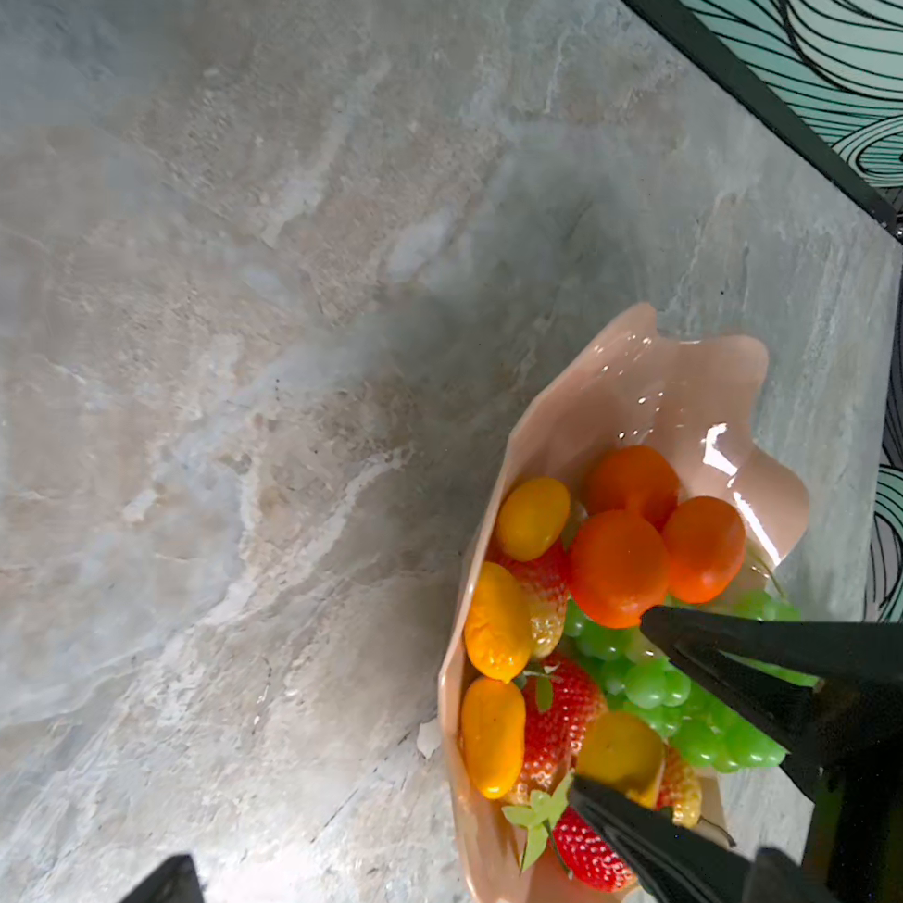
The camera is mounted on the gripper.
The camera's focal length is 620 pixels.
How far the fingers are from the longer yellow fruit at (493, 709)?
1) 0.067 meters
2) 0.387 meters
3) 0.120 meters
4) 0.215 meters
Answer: 3
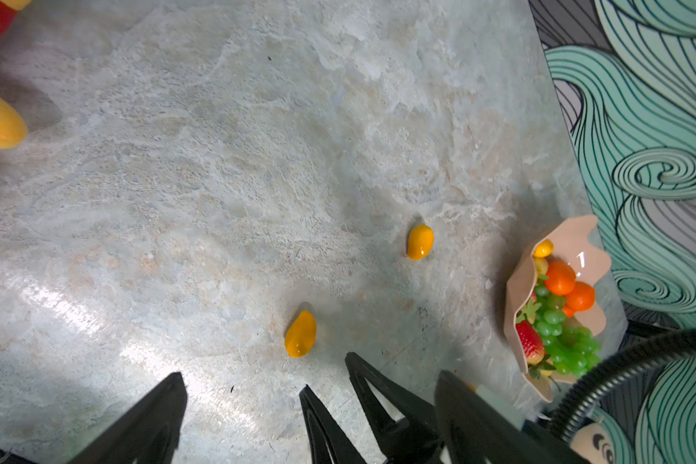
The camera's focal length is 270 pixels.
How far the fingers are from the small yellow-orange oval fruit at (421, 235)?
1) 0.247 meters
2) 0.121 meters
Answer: 1
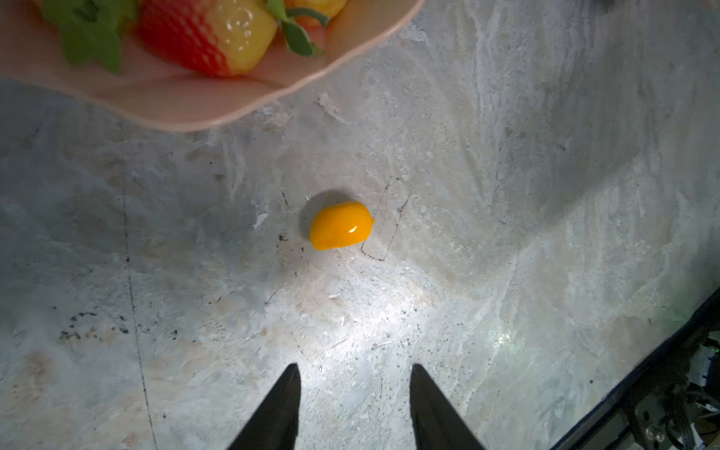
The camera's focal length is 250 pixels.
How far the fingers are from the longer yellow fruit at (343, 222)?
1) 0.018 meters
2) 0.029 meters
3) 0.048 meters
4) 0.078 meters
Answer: 4
